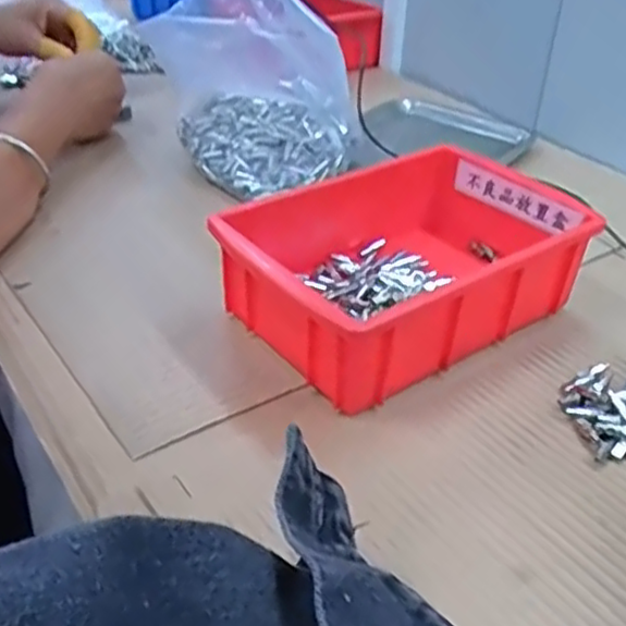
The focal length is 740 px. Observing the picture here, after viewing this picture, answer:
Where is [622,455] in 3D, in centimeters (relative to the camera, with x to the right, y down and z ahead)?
(15.1, 7.0, 36.2)

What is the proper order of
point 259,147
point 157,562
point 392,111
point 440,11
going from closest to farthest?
point 157,562 < point 259,147 < point 392,111 < point 440,11

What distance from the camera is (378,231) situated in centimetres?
51.0

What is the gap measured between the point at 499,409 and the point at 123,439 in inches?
7.59

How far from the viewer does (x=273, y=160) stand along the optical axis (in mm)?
564

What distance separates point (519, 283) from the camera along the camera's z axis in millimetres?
408

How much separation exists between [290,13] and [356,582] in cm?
46.8

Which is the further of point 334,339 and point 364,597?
point 334,339

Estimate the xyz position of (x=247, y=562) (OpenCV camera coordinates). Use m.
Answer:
(-0.019, 0.071, 0.210)

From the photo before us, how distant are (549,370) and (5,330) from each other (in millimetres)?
320

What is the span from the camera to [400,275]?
459 millimetres

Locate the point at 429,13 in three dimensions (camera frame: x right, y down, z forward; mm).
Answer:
(126, -323, 799)

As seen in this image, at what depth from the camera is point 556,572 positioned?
1.007ft

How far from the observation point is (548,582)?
0.30 m

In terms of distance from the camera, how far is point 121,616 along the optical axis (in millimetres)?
192

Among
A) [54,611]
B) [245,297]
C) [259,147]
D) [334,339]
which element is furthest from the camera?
[259,147]

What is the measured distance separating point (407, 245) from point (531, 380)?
150 mm

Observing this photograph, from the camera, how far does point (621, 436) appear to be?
36.8 centimetres

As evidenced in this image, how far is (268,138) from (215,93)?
0.07 m

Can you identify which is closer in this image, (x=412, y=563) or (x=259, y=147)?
(x=412, y=563)

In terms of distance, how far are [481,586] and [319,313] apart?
14.1 cm

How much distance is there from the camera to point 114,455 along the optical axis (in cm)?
35.7

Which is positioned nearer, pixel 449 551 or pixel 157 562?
pixel 157 562
